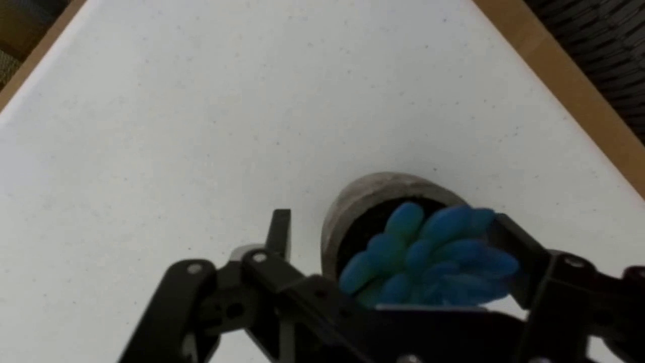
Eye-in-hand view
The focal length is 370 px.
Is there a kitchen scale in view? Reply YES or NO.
NO
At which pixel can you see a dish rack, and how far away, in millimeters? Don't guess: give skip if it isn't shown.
skip
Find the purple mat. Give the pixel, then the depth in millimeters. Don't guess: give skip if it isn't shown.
skip
distance from camera to point (35, 244)? A rough figure will do.
around 183 mm
How far apart are point (619, 214) and point (49, 38) in real space, point to point? A rough figure will do.
around 295 mm
So how far away from us is the blue leaves in this picture? A rough figure will do. Don't guess: give skip if it isn't shown.
around 139 mm
